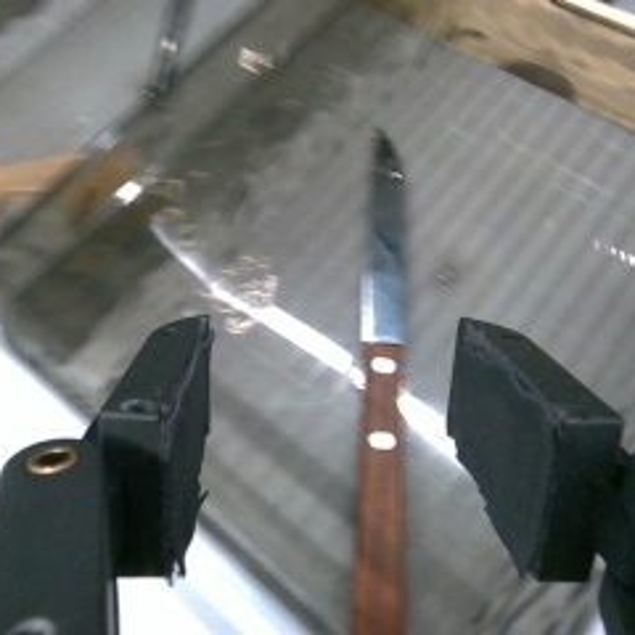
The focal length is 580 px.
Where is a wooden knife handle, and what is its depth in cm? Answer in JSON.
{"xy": [382, 519], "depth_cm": 19.4}
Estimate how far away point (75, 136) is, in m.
0.279
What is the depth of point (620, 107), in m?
0.254
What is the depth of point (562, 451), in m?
0.069
